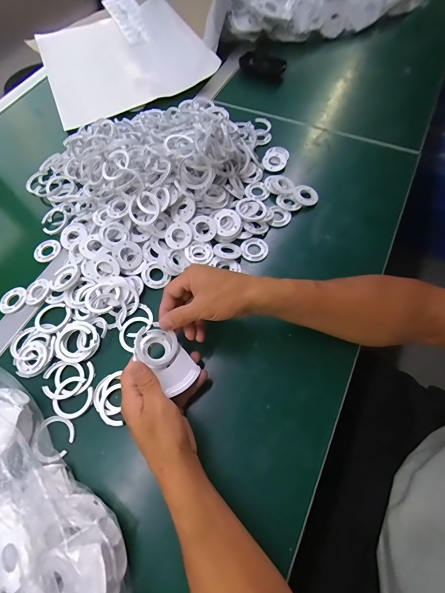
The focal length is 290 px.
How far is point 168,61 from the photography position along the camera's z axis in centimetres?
74.9

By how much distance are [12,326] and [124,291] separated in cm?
17.8

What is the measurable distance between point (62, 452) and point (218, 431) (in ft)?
0.626

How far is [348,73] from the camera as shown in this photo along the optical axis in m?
0.714

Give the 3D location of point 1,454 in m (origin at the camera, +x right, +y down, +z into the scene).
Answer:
(-0.222, 0.159, 0.296)

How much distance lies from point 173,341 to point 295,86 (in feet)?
2.636

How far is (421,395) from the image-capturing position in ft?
1.609

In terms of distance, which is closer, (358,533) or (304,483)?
(304,483)

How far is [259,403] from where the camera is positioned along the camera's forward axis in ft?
1.228

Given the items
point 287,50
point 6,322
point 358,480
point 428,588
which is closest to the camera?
point 428,588

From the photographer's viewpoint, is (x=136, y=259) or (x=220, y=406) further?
(x=136, y=259)

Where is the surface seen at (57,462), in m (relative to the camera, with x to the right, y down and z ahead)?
(-0.191, 0.192, 0.341)

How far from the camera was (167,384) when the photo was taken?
35.0 cm

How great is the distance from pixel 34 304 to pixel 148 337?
214 mm

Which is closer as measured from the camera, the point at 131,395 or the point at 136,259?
the point at 131,395

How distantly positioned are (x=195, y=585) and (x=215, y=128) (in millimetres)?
560

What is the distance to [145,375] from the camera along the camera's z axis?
0.316 meters

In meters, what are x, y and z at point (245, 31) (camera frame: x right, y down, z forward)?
(0.058, -0.652, 0.725)

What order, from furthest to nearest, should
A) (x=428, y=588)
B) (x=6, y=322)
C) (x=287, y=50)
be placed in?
(x=287, y=50), (x=6, y=322), (x=428, y=588)

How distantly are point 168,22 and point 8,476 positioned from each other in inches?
40.04

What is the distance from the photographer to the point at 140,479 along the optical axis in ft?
1.149

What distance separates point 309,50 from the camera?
0.775 meters

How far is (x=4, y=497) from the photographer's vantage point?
11.04 inches
